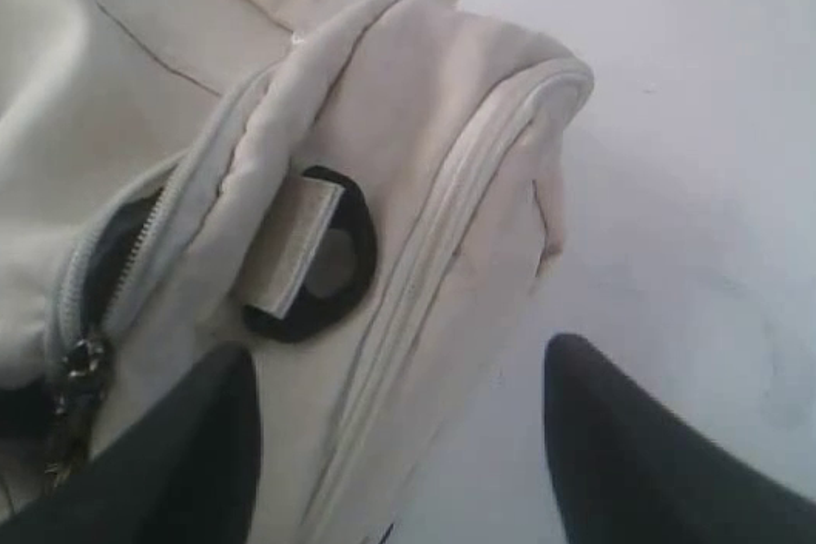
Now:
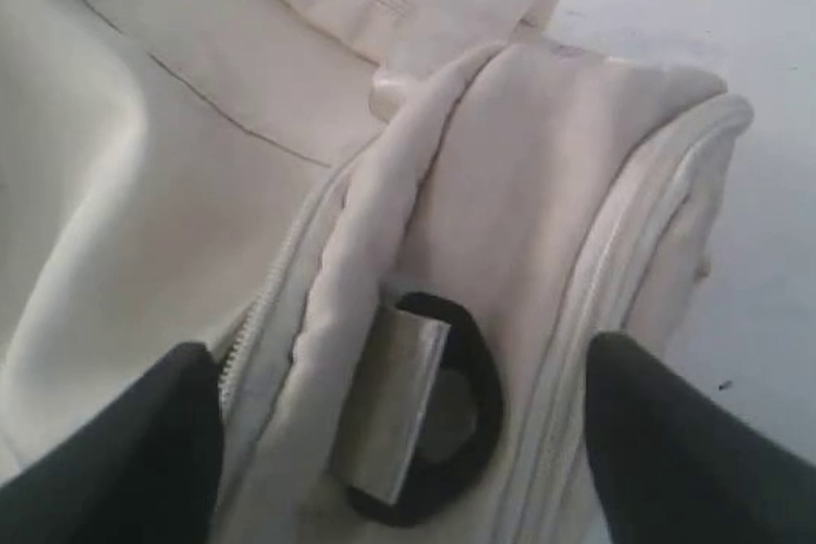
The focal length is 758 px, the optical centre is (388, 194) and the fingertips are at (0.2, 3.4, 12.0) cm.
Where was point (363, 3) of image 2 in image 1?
out of view
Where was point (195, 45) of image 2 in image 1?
out of view
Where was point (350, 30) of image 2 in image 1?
[273, 1]
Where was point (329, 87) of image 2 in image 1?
[245, 47]
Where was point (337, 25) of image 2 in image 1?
out of view
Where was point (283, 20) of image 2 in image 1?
out of view
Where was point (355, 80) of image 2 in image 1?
[273, 43]
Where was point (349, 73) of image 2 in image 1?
[268, 37]
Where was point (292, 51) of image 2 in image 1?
[214, 13]
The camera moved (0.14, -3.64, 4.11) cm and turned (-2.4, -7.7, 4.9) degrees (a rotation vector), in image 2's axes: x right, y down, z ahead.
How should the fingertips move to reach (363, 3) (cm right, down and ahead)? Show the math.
Same point in image 1: out of view, so can't triangulate
Depth by eye ≈ 35.8 cm
Right of the camera = (x − centre x) × depth / focal length = (363 − 388) × 35.8 / 758 = -1.2 cm
Down from the camera = (y − centre y) × depth / focal length = (3 − 194) × 35.8 / 758 = -9.0 cm
From the fingertips = (right, down, depth) − fingertips = (-1.2, -9.0, 35.8) − (0.2, 3.4, 12.0) = (-1.4, -12.4, 23.8) cm
Is that point where the fingertips would close? no
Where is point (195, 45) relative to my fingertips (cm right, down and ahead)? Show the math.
Same point in image 1: out of view, so can't triangulate
Depth by eye ≈ 32.5 cm
Right of the camera = (x − centre x) × depth / focal length = (195 − 388) × 32.5 / 758 = -8.3 cm
Down from the camera = (y − centre y) × depth / focal length = (45 − 194) × 32.5 / 758 = -6.4 cm
From the fingertips = (right, down, depth) − fingertips = (-8.3, -6.4, 32.5) − (0.2, 3.4, 12.0) = (-8.5, -9.8, 20.5) cm
Is that point where the fingertips would close? no
